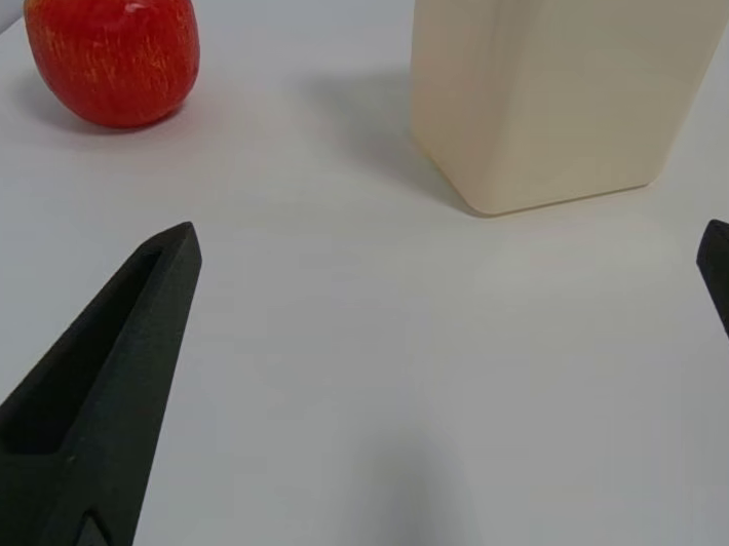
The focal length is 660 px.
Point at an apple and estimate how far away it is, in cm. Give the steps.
Pixel: (108, 8)
Edges: (34, 61), (196, 28)
Size in pixels = sqrt((196 - 34)^2 + (61 - 28)^2) = 165 px
Real size: about 7.6 cm
Distance from the camera = focal length * real size / size in pixels = 660 * 7.6 / 165 = 30.4 cm
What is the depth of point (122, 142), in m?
0.333
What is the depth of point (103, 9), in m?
0.296
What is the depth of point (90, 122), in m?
0.330
